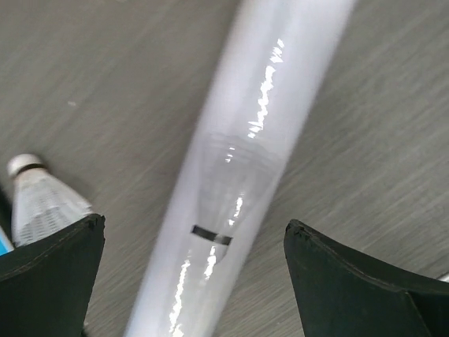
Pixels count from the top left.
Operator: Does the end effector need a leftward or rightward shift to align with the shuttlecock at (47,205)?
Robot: left
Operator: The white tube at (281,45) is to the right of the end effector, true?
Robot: Yes.
